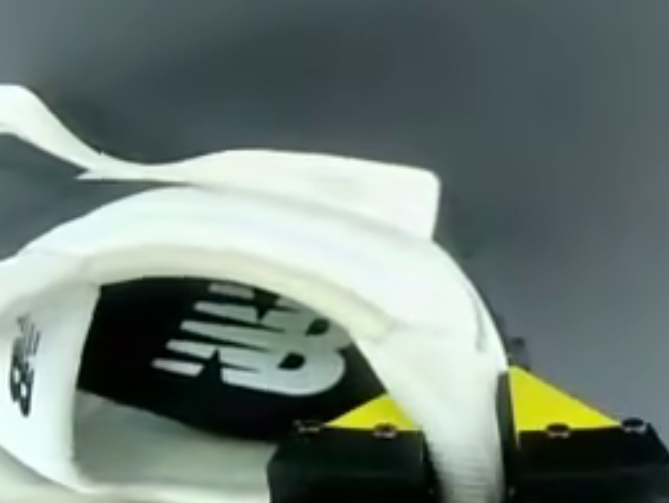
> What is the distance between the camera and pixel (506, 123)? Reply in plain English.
Looks like 18.4 cm.
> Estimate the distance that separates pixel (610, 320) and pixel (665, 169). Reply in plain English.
It's about 6.4 cm.
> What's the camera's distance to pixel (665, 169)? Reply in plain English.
Approximately 18.0 cm.
